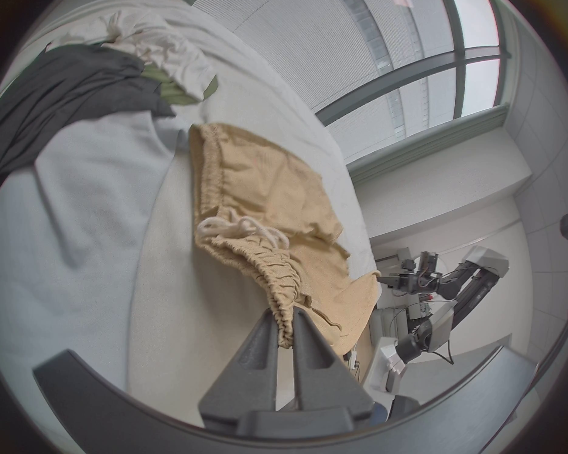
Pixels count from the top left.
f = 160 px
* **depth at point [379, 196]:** 71.9 inches
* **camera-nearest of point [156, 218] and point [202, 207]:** point [156, 218]
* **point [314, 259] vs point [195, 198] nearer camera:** point [195, 198]
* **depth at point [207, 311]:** 5.8 inches
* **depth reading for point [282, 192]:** 12.4 inches
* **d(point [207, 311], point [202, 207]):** 4.6 inches
